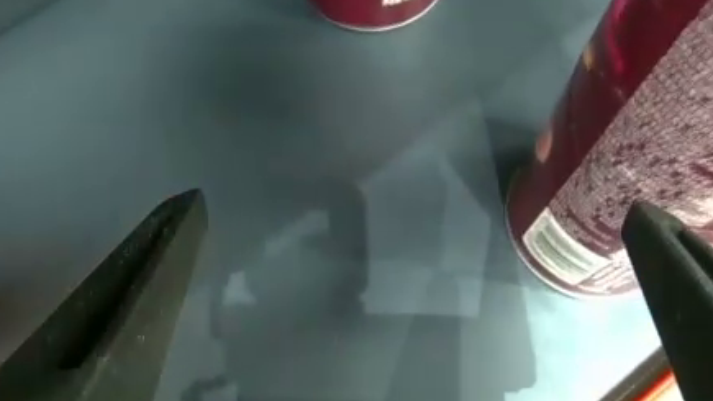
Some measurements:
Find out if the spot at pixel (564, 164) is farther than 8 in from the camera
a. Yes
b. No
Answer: b. No
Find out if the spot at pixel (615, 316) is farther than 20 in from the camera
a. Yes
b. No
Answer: b. No
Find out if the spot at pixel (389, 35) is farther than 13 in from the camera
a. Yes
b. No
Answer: b. No
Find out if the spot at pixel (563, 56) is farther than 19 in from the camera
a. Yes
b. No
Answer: b. No
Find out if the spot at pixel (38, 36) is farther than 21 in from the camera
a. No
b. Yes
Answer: a. No
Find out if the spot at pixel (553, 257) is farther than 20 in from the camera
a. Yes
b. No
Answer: b. No
